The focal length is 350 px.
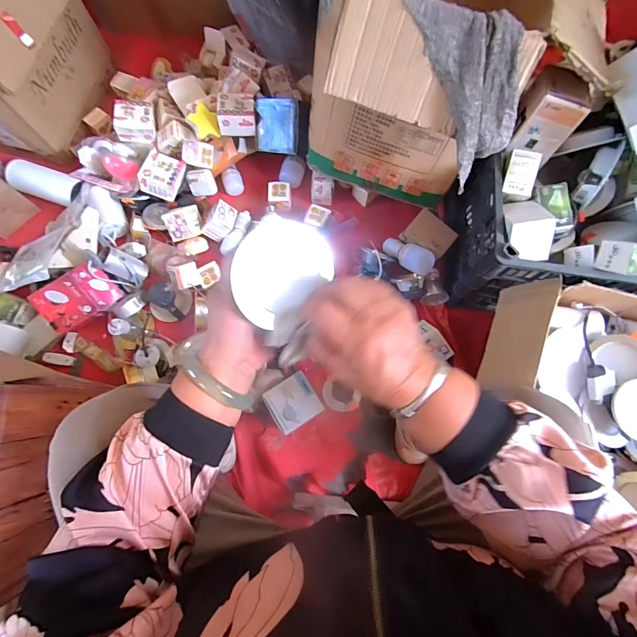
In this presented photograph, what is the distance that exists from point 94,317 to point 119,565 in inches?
27.50

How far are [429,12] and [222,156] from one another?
0.555 m

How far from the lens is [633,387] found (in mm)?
567

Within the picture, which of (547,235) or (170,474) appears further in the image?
(547,235)

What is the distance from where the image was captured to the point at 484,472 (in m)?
0.277

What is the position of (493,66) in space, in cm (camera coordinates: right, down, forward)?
(25.2, -36.3, 49.1)

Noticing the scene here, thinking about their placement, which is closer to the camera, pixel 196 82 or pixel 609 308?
pixel 609 308

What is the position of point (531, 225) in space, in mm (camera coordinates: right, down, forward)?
(366, -160, 586)

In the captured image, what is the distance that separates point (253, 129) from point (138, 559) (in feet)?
2.765

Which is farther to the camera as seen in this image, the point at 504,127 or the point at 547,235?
the point at 547,235

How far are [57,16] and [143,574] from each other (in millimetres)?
1116

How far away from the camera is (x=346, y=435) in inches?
31.30

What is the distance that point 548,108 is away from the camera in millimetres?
577

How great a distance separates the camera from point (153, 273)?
0.852 meters

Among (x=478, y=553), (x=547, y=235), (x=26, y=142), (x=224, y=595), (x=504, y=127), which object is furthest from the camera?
(x=26, y=142)

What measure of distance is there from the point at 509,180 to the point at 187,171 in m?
0.725

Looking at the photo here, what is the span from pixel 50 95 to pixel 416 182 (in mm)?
873

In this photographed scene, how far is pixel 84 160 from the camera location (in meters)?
0.847

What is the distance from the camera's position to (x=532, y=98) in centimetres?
61.4

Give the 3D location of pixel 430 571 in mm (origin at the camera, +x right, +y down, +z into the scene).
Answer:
(75, 169, 233)

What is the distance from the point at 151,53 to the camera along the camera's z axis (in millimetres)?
1134

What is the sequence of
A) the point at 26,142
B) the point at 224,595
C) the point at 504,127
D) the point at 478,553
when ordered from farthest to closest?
the point at 26,142
the point at 504,127
the point at 478,553
the point at 224,595

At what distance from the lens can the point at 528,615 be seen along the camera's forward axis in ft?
0.714
